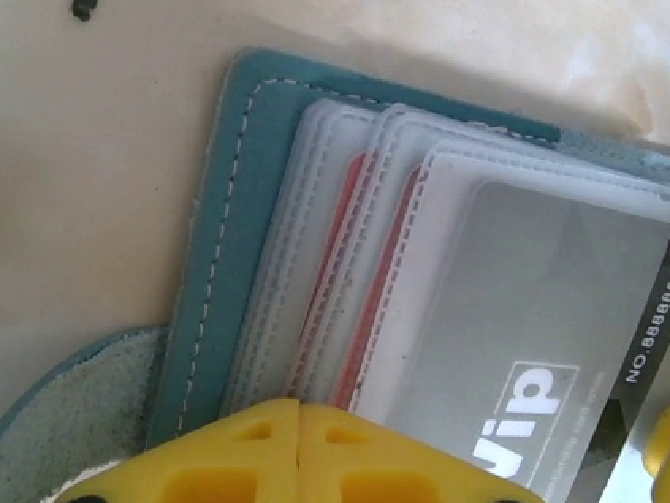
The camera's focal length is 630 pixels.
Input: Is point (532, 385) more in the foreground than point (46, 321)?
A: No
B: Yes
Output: A: No
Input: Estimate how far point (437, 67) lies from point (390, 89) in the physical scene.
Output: 0.4 inches
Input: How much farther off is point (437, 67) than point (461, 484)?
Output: 1.0 inches
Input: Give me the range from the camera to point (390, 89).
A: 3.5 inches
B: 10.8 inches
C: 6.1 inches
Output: A: 3.5 inches
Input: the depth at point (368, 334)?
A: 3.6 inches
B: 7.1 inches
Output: A: 3.6 inches
